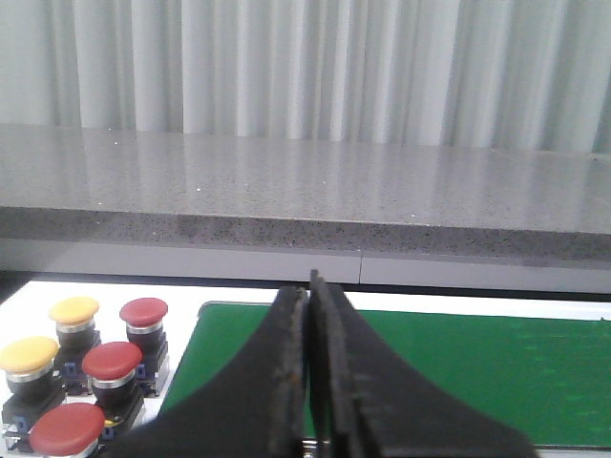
If x were measured rightward from the left edge, which of the red button at (x=64, y=431) and the image centre would have the higher x, the object or the centre?
Options: the object | the centre
Answer: the centre
If I rotate the picture 90 degrees clockwise, is the gripper below or above the red button at (x=64, y=431)?
Options: below | above
Answer: below
